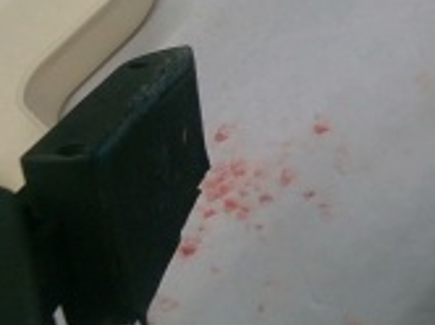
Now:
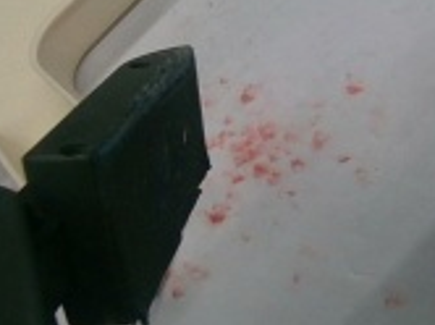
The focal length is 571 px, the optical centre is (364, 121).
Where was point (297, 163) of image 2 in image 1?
[265, 198]
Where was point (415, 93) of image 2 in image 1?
[377, 132]
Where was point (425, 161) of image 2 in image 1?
[385, 196]
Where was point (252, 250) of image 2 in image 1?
[220, 281]
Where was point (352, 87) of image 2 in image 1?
[319, 127]
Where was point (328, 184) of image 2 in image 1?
[294, 218]
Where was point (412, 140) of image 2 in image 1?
[373, 176]
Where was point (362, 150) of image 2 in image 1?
[327, 186]
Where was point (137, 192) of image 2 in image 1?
on the gripper
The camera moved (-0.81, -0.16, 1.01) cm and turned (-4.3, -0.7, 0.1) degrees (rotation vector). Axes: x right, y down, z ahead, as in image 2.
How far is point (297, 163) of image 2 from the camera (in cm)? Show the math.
Same point in image 1: (265, 198)
Lens distortion: small
Corrected for the turn = (265, 198) rotated by (4.3, 0.7, -0.1) degrees = (273, 155)
Parallax in x = 273 − 297 = -24 px
Pixels from centre = 273 − 364 = -91 px
Depth = (focal length × move right − pixels from centre × move ahead) ÷ parallax = (571 × (-0.81) − (-91) × 1.01) ÷ (-24) = (-462.51 − (-91.91)) ÷ (-24) = -370.6 ÷ (-24) = 15.4 cm
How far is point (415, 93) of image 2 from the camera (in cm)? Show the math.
Same point in image 1: (377, 132)
Lens distortion: small
Corrected for the turn = (377, 132) rotated by (4.3, 0.7, -0.1) degrees = (384, 89)
Parallax in x = 384 − 415 = -31 px
Pixels from centre = 384 − 364 = 20 px
Depth = (focal length × move right − pixels from centre × move ahead) ÷ parallax = (571 × (-0.81) − 20 × 1.01) ÷ (-31) = (-462.51 − 20.2) ÷ (-31) = -482.71 ÷ (-31) = 15.6 cm
